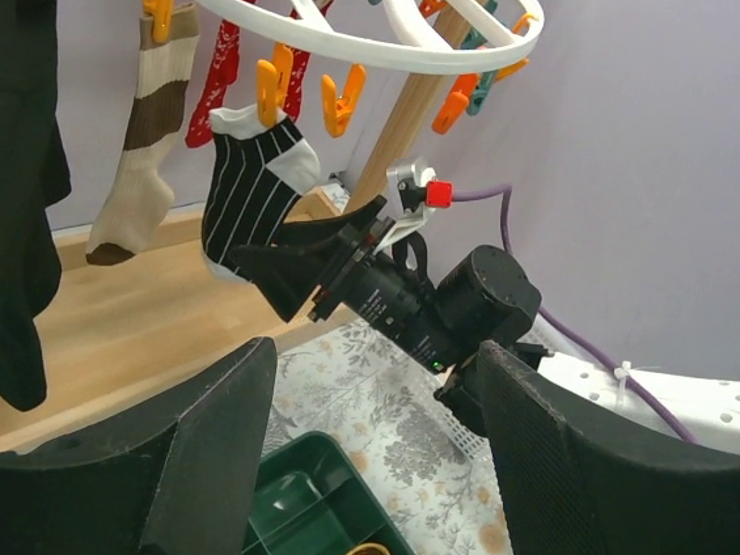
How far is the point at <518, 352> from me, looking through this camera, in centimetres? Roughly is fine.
42 centimetres.

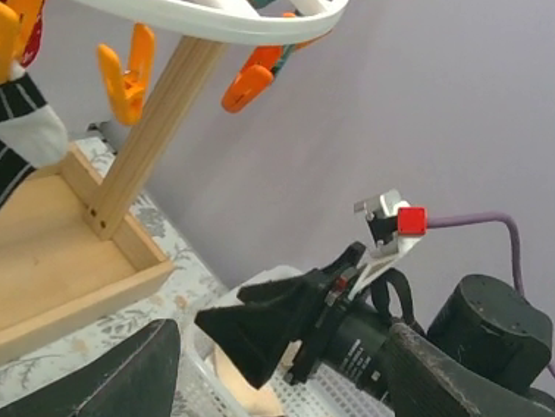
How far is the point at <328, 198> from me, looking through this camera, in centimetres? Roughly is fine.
79 centimetres.

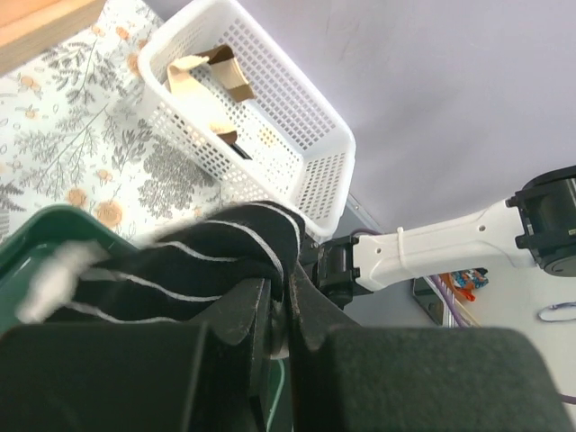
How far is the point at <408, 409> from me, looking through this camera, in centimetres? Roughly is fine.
3 centimetres.

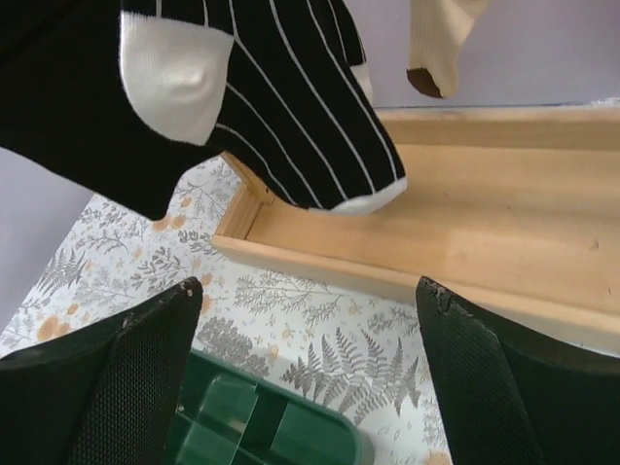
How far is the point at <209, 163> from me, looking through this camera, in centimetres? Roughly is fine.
69 centimetres.

